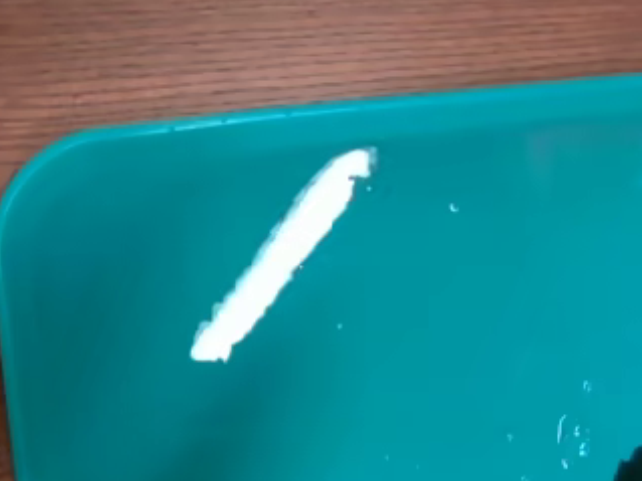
### pixel column 65, row 186 vs pixel column 496, row 276, which is further away
Pixel column 496, row 276.

### Depth of pixel column 568, row 429 from the viewer?
30.5 centimetres.

### So how far away from us is pixel column 137, row 77 in this picture?
27.9 centimetres.

### How much distance separates the camera from pixel column 250, row 172?
28.3 centimetres.

